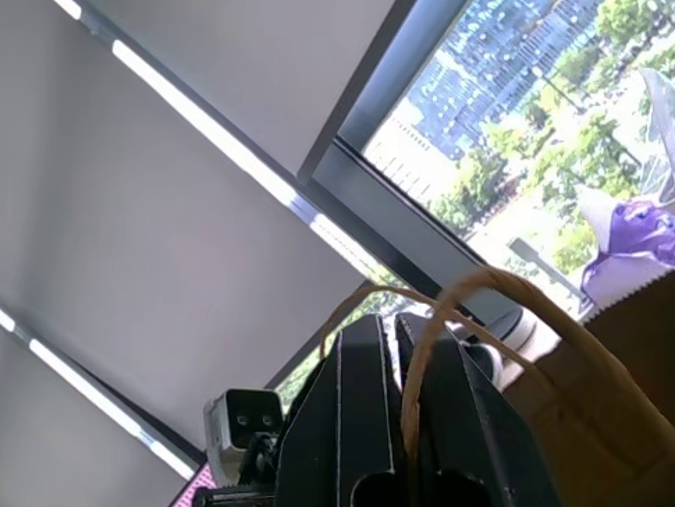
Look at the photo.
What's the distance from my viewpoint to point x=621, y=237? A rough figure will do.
62 centimeters
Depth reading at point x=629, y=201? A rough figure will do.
66 centimeters
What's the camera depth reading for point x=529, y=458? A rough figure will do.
6 centimeters
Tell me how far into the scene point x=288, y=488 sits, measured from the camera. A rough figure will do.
6 centimeters
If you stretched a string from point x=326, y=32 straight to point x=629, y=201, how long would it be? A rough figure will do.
52 centimeters
